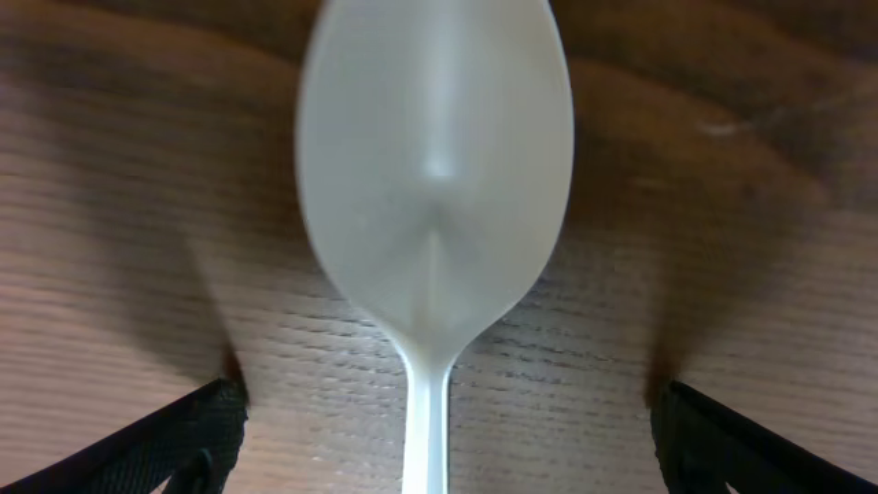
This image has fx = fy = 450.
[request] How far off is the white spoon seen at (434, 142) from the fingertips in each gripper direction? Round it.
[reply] Left by 0cm / up by 6cm / back by 0cm.
